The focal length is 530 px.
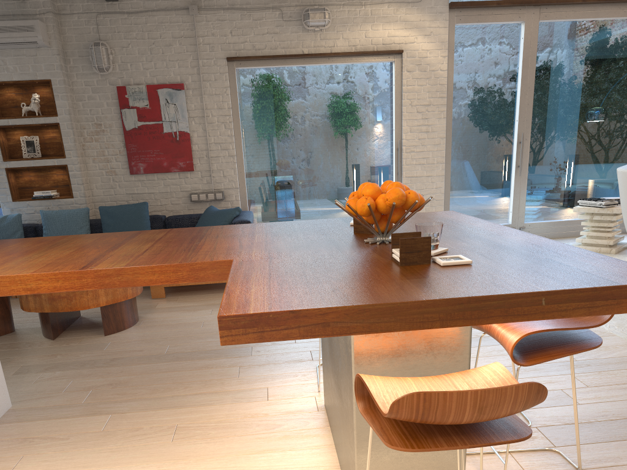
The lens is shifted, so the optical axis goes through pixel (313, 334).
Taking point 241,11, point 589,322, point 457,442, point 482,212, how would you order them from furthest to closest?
point 482,212 > point 241,11 > point 589,322 > point 457,442

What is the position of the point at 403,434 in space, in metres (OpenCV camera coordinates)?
(0.22, 0.24, 1.28)

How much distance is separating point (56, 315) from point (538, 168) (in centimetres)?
591

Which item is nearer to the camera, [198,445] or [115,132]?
[198,445]

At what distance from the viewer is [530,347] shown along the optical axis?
181 cm

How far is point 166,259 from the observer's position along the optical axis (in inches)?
75.5

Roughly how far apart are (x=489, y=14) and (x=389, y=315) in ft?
21.0

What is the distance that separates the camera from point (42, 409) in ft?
9.59

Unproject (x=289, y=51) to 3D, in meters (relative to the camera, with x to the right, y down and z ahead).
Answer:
(-0.27, -3.21, 6.06)

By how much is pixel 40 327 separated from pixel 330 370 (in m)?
3.14

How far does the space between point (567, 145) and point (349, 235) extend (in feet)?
19.2

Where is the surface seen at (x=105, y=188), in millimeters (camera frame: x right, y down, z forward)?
(-2475, -1737, 6336)

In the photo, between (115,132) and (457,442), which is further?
(115,132)

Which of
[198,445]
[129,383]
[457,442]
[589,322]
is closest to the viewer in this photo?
[457,442]

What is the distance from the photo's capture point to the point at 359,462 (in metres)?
1.74

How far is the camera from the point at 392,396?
1.33 meters

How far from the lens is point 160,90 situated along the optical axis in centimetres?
603

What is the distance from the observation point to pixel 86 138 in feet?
20.2

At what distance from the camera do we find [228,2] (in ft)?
19.2

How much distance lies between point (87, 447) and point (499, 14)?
6.45 m

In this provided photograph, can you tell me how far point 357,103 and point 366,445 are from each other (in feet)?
18.5

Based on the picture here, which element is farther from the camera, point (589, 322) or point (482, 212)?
point (482, 212)

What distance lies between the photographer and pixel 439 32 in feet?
20.1
